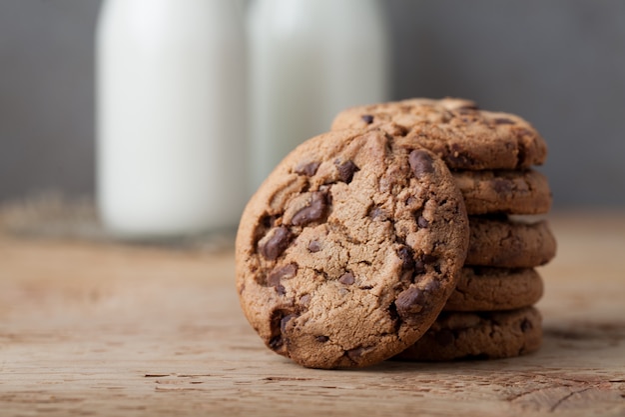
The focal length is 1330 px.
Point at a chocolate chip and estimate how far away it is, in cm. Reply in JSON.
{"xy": [278, 327], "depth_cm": 33.8}
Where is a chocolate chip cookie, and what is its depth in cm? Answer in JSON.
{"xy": [349, 249], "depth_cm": 33.5}
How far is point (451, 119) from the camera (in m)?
0.359
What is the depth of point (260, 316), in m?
0.339
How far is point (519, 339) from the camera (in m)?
0.351
